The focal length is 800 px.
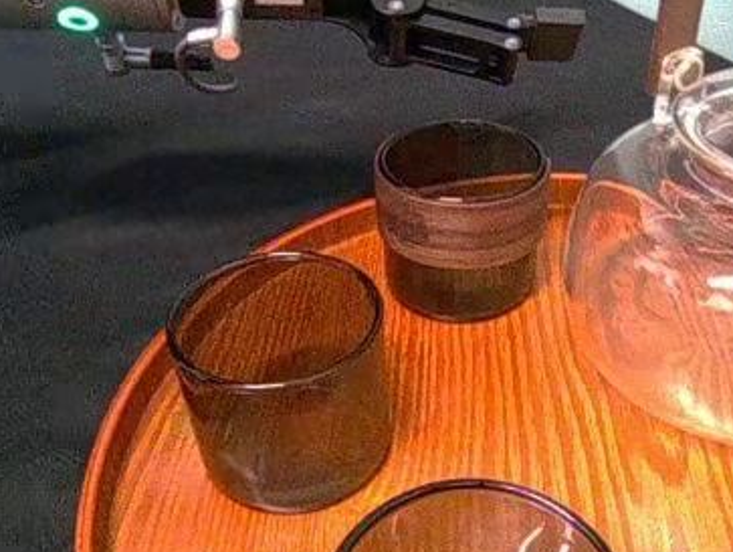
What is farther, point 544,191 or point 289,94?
point 289,94

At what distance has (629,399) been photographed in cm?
27.4

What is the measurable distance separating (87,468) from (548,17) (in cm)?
22.7

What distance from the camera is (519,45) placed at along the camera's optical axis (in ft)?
0.969

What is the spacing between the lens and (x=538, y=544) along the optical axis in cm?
18.0

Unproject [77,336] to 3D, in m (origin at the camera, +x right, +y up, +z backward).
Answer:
(-0.121, -0.027, -0.348)

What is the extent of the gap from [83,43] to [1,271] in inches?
11.86

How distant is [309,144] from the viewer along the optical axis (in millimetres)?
481

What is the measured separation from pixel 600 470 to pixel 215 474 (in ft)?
0.425

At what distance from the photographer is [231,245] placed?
0.398 m

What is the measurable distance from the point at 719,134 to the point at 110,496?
0.235 meters

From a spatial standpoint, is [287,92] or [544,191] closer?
[544,191]

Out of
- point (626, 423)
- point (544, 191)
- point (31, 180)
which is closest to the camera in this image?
point (626, 423)

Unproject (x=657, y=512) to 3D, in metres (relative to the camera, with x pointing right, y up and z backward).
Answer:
(0.094, -0.076, -0.244)

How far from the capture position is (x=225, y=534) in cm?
25.3

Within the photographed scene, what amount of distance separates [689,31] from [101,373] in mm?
261

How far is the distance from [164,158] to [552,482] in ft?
1.023

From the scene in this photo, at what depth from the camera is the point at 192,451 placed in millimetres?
284

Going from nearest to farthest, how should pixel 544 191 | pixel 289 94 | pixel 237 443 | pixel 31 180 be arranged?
1. pixel 237 443
2. pixel 544 191
3. pixel 31 180
4. pixel 289 94

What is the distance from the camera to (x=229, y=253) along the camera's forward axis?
392 mm

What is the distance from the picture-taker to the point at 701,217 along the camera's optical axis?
0.814 ft

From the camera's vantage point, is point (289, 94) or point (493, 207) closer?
point (493, 207)

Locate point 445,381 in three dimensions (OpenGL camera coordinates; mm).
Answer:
(31, -41, -304)
